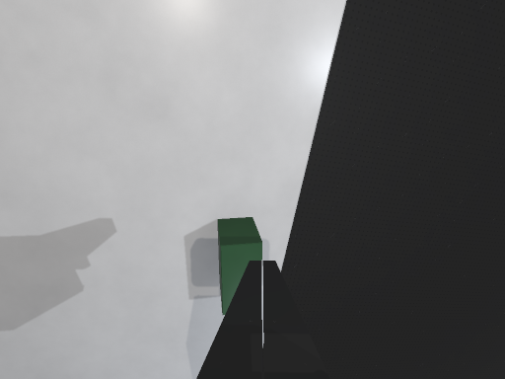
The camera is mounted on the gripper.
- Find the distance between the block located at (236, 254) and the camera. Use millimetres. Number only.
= 257
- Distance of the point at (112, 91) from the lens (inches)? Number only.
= 9.7
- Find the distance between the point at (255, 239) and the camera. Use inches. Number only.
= 10.4
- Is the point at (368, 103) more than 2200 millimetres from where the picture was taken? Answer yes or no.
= No
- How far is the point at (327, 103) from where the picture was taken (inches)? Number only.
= 45.0
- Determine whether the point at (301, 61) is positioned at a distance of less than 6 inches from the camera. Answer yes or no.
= No
